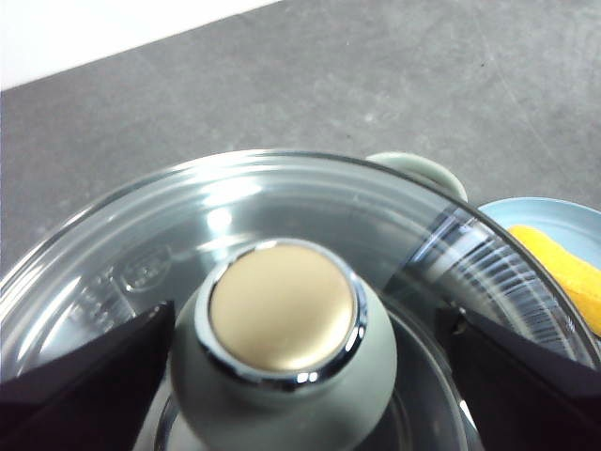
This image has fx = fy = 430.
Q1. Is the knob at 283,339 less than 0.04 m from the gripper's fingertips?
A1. yes

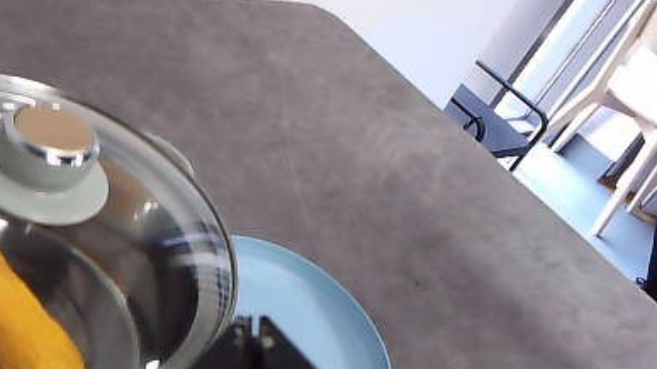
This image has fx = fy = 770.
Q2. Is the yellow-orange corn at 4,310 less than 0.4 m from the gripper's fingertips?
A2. yes

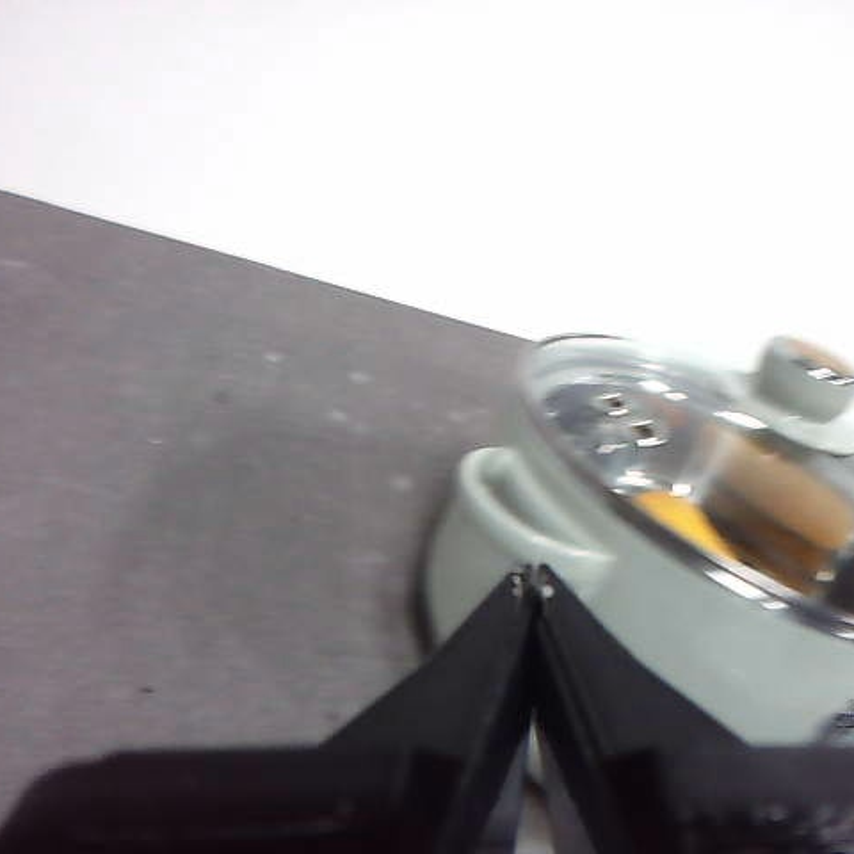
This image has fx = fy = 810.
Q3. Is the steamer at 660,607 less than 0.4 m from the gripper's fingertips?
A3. yes

